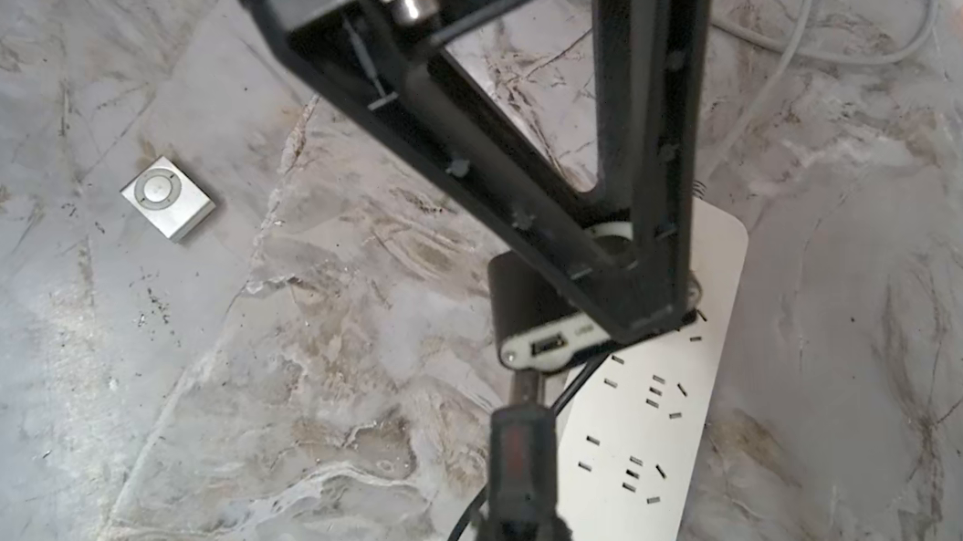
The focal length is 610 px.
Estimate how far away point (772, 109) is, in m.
0.446
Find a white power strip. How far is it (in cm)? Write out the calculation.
Position in the image: (636, 414)
Edge pixels: (569, 405), (701, 438)
Apparent size = sqrt((701 - 569)**2 + (438 - 405)**2) = 136 px
Actual size ~ 7.4 cm
Depth = focal length * actual size / apparent size = 610 * 7.4 / 136 = 33.2 cm
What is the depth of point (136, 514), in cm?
29.5
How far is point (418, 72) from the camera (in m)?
0.085
